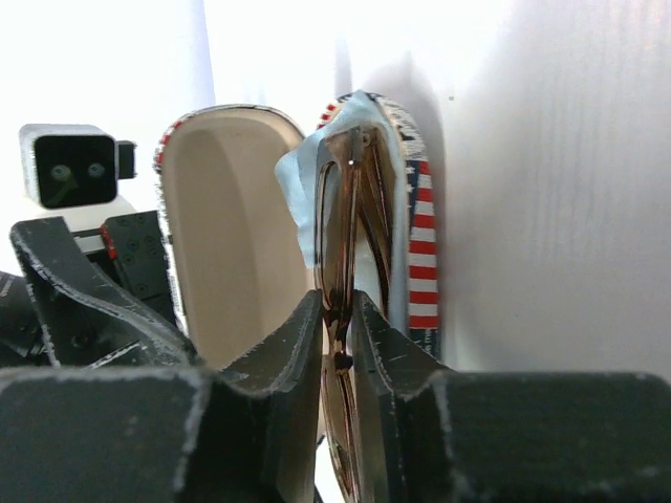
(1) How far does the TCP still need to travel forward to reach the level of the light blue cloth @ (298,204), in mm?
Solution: Approx. 26 millimetres
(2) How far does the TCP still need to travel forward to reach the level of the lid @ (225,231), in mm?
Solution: Approx. 14 millimetres
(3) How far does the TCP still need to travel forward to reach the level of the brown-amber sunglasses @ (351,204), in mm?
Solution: Approx. 10 millimetres
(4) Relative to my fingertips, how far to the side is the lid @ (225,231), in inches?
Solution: 1.4 inches left
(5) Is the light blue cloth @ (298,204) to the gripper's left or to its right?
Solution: Left
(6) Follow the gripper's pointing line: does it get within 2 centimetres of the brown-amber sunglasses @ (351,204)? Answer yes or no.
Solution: No
